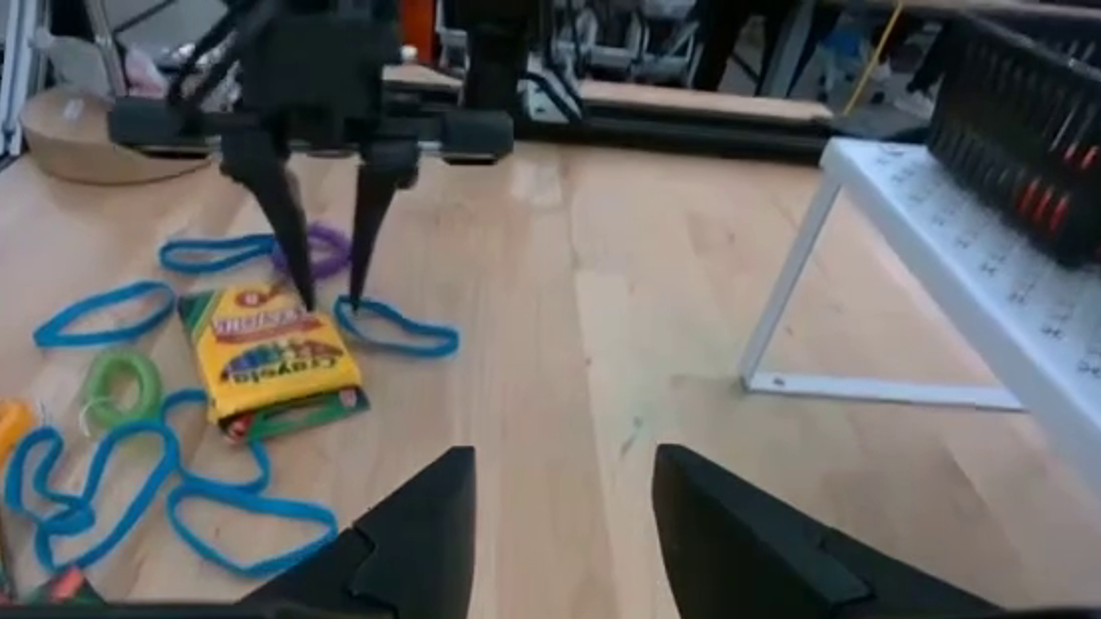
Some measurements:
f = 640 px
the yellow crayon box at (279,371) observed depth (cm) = 31.0
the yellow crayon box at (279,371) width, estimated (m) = 0.067
